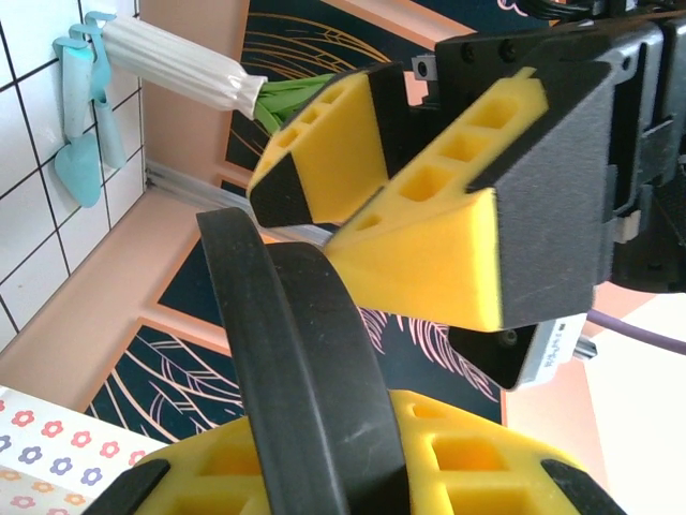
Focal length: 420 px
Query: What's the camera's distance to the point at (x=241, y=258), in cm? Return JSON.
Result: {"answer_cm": 7.0}
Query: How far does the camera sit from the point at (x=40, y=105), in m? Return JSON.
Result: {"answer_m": 0.418}
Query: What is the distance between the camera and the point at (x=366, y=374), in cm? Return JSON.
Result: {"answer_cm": 6.5}
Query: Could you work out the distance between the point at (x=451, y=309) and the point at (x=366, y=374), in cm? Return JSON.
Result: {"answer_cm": 3.5}
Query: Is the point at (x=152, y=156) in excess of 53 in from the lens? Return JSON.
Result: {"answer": false}
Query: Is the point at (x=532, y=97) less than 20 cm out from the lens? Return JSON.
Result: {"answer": true}
